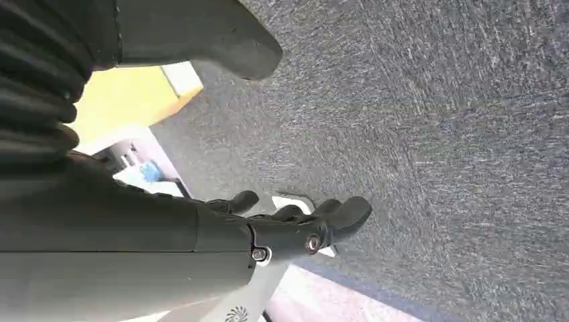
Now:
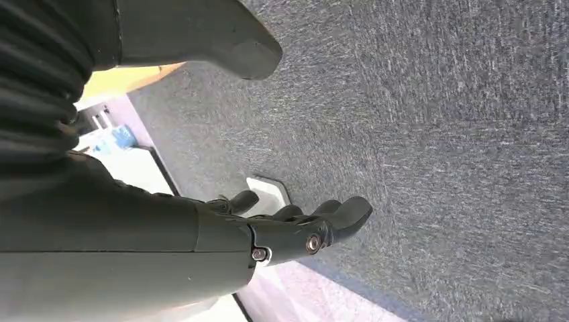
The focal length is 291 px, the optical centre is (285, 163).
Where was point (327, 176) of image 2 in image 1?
[355, 183]
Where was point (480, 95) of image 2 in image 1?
[520, 67]
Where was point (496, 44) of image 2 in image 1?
[532, 6]
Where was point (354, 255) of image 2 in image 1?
[395, 268]
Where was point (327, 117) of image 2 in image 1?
[349, 120]
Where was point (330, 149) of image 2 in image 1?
[356, 154]
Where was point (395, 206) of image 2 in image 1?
[435, 207]
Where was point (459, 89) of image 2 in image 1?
[494, 65]
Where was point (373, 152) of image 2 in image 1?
[403, 151]
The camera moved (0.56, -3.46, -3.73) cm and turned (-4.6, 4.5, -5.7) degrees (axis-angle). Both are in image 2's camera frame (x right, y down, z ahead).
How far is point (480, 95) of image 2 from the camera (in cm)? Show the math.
Match in image 1: (520, 67)
Lens distortion: small
Without the rotation = (520, 67) rotated by (4.6, -4.5, 5.7) degrees = (499, 69)
Parallax in y = 69 − 95 = -26 px
Pixels from centre = 69 − 163 = -94 px
Depth = (focal length × move down − pixels from centre × move ahead) ÷ parallax = (291 × (-3.46) − (-94) × (-3.73)) ÷ (-26) = (-1006.86 − 350.62) ÷ (-26) = -1357.48 ÷ (-26) = 52.2 cm
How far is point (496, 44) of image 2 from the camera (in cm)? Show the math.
Match in image 1: (532, 6)
Lens distortion: small
Without the rotation = (532, 6) rotated by (4.6, -4.5, 5.7) degrees = (519, 10)
Parallax in y = 10 − 44 = -34 px
Pixels from centre = 10 − 163 = -153 px
Depth = (focal length × move down − pixels from centre × move ahead) ÷ parallax = (291 × (-3.46) − (-153) × (-3.73)) ÷ (-34) = (-1006.86 − 570.69) ÷ (-34) = -1577.55 ÷ (-34) = 46.4 cm
